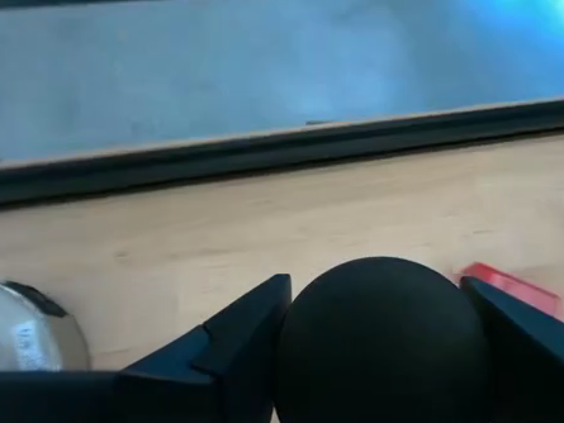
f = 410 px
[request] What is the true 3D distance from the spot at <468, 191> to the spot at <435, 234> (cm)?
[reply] 4.5 cm.
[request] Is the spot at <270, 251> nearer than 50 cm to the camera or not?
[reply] Yes.
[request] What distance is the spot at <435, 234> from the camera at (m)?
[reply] 0.270 m.
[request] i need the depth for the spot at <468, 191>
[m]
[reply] 0.283 m.
